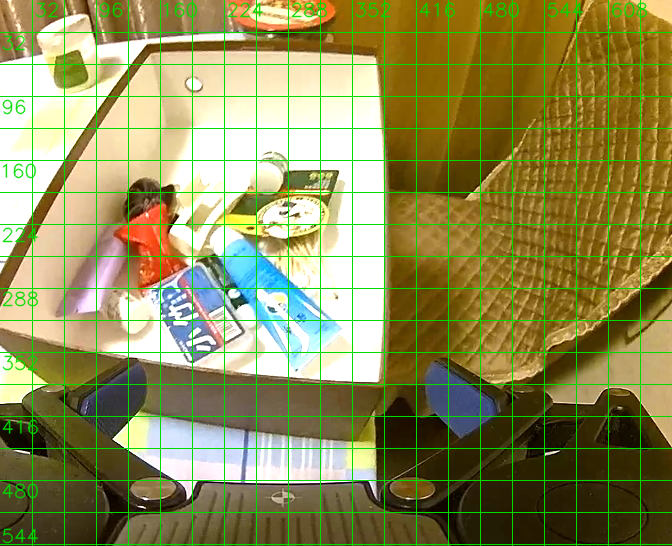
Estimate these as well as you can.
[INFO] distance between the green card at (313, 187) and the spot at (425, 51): 0.47 m
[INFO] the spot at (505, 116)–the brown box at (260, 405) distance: 0.82 m
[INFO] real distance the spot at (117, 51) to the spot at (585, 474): 0.77 m
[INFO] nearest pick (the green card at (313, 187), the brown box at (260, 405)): the brown box
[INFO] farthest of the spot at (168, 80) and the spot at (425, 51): the spot at (425, 51)
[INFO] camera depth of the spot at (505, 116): 0.84 m
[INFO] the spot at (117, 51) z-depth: 0.59 m
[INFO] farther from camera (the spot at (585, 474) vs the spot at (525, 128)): the spot at (525, 128)
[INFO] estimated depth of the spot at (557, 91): 0.64 m
